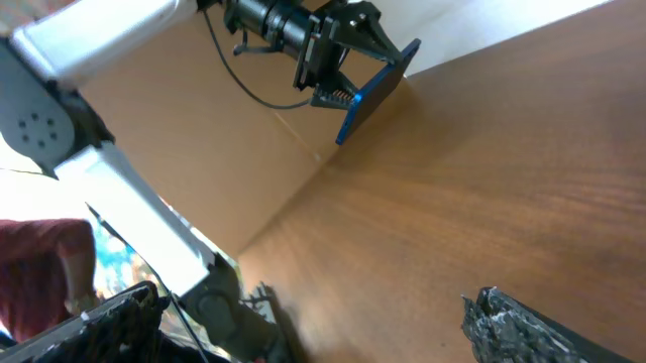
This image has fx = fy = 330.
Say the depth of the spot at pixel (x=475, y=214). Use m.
It's roughly 0.395 m from the lens.
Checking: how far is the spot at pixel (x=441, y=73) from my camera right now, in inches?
Maybe 34.1 in.
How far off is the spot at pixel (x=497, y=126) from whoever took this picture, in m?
Somewhere near 0.500 m.
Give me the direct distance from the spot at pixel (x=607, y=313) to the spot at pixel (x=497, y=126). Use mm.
Approximately 329 mm.
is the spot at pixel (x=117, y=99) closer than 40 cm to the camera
No.
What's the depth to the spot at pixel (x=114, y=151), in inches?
14.8 in from the camera.
